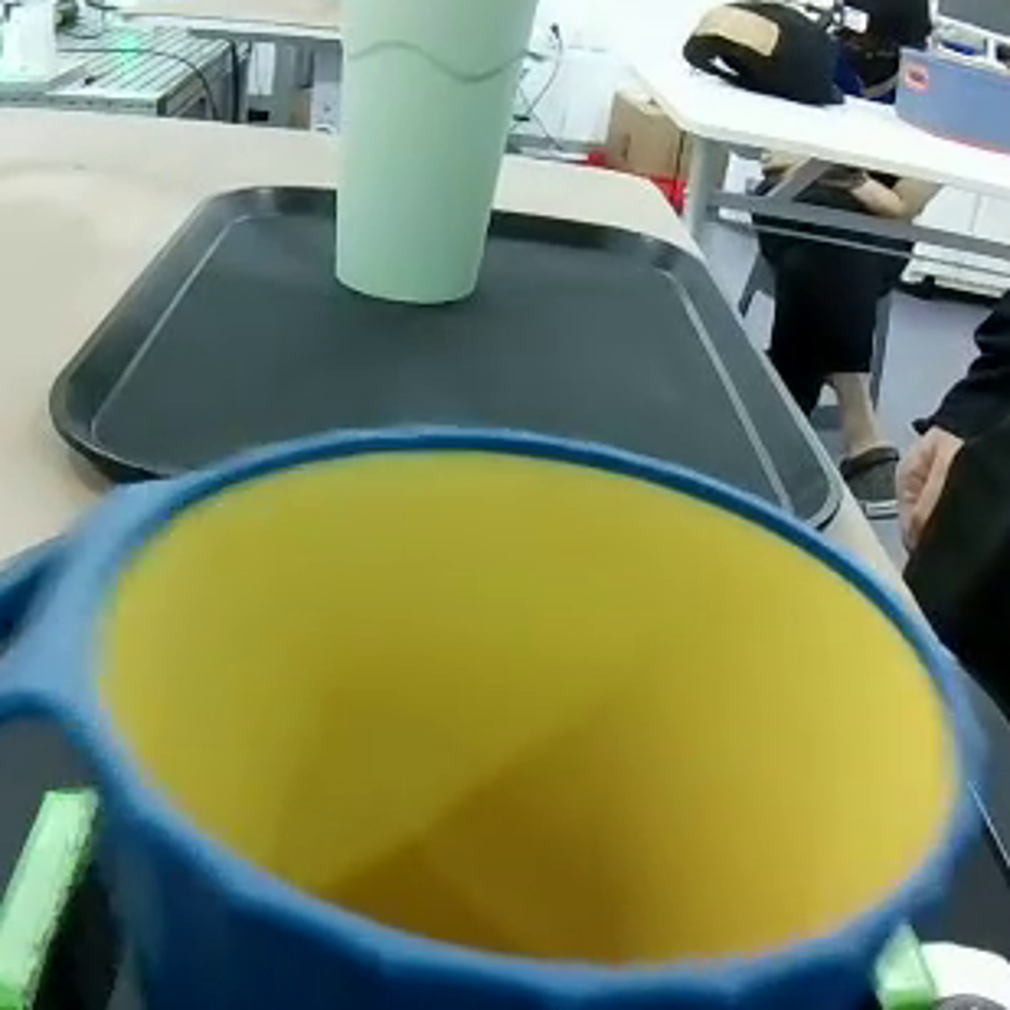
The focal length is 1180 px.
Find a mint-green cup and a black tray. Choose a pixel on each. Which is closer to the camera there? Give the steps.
Mint-green cup: pixel (436, 8), depth ~ 44.9 cm
Black tray: pixel (596, 335), depth ~ 51.7 cm
Depths: 44.9 < 51.7
Closer: mint-green cup
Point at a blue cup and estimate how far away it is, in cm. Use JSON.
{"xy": [537, 779], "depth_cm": 13.2}
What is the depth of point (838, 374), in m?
2.18
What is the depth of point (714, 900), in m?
0.12
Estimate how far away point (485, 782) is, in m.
0.13
